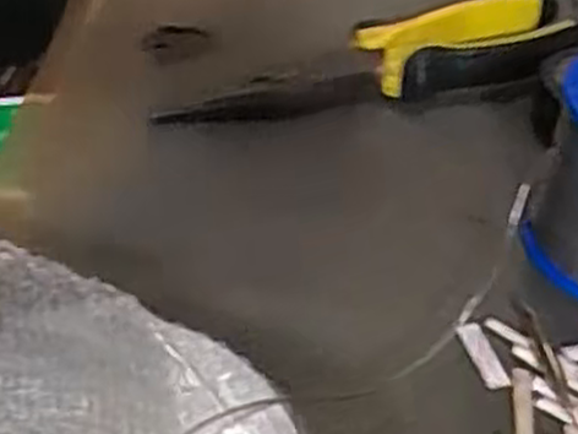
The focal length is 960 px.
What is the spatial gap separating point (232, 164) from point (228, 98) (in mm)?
36

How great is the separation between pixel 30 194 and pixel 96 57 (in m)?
0.092

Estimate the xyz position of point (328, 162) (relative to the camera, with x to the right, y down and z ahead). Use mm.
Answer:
(15, -20, 355)

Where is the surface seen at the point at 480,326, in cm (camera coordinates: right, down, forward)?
(6.0, 3.4, 29.7)

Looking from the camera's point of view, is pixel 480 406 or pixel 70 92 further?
pixel 70 92

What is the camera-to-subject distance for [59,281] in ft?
0.850

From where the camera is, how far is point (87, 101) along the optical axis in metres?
0.372

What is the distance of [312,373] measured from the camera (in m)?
0.280

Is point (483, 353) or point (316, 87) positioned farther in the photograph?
point (316, 87)

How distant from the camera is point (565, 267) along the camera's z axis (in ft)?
1.037

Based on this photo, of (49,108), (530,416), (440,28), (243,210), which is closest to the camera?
(530,416)

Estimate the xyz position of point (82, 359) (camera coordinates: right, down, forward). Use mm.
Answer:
(-52, 36, 247)

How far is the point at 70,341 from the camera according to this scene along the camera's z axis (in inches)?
9.88

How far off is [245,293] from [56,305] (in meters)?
0.065

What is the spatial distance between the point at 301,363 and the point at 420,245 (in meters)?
0.069

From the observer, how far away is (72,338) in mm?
252

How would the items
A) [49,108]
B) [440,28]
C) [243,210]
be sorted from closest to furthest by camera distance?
1. [243,210]
2. [49,108]
3. [440,28]

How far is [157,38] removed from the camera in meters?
0.413

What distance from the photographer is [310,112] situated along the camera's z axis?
38.5 centimetres

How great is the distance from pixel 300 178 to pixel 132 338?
117mm

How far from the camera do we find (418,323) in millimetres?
301

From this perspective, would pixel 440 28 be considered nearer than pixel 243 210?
No

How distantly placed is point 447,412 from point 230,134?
14.5 cm
